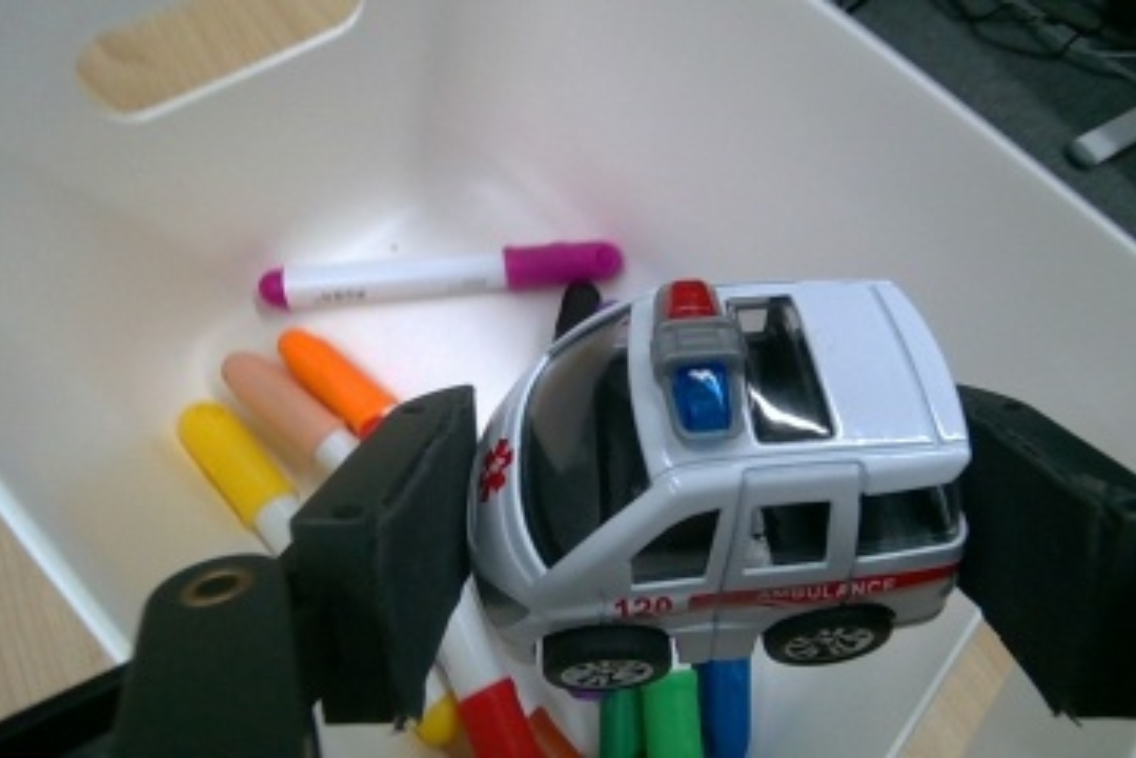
width of the toy ambulance? Report lengths in inches. Round it. Don't use digits. -> two inches
Depth reading at the magenta cap located at (553, 263)? Report lengths in inches. Round it. Don't use digits. -> eleven inches
Out of the white bin and the toy ambulance, which one is the farther away? -> the white bin
